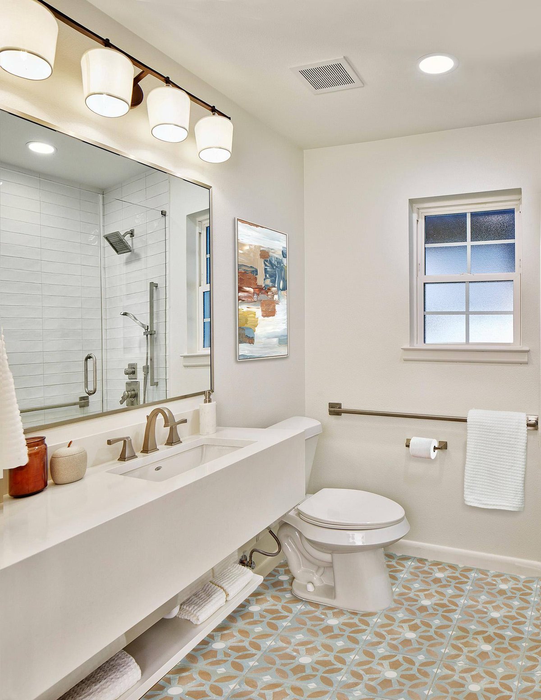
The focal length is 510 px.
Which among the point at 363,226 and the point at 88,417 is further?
the point at 363,226

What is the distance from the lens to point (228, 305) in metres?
2.37

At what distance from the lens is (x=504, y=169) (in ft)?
8.46

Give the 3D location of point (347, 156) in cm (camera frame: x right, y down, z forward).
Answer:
(44, -111, 293)

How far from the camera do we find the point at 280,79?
7.02 feet

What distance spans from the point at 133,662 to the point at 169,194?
1603mm

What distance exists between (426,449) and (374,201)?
1.38m

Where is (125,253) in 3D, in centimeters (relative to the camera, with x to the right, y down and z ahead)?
(-50, -33, 176)

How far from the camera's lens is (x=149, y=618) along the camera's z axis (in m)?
1.75

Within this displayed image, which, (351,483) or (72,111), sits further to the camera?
(351,483)

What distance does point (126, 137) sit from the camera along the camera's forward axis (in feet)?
5.84

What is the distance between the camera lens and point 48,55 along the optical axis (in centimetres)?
132

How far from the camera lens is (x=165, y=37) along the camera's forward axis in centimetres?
182

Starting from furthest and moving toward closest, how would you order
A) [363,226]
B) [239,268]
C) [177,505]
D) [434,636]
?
1. [363,226]
2. [239,268]
3. [434,636]
4. [177,505]

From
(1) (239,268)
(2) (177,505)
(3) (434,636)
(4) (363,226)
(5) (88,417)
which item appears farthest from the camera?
(4) (363,226)

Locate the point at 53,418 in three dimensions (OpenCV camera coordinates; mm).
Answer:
(-645, 204, 1521)

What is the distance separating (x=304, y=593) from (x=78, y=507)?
1.49m

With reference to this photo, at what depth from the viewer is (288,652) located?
1959mm

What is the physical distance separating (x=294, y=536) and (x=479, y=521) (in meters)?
0.99

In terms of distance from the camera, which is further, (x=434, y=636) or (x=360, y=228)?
(x=360, y=228)

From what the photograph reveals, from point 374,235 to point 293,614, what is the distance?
6.47 ft

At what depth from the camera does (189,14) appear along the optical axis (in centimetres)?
169

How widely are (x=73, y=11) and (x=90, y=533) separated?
1.51 metres
